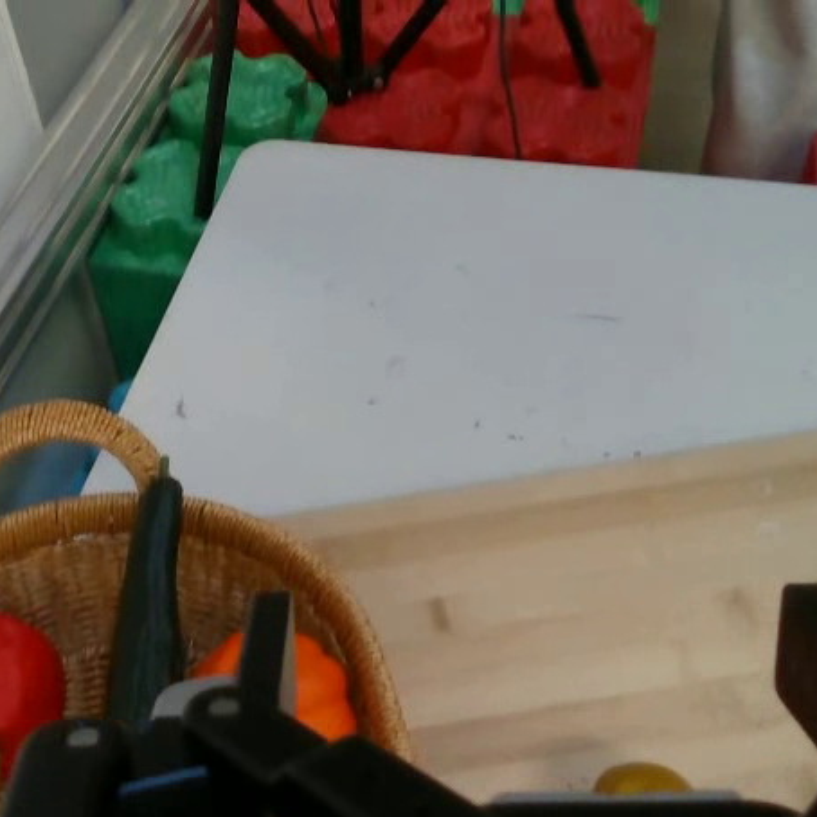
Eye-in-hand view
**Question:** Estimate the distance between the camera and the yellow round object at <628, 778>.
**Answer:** 455 mm

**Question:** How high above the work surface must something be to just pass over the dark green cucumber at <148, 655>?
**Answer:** 96 mm

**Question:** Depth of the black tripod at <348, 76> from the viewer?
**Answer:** 1083 mm

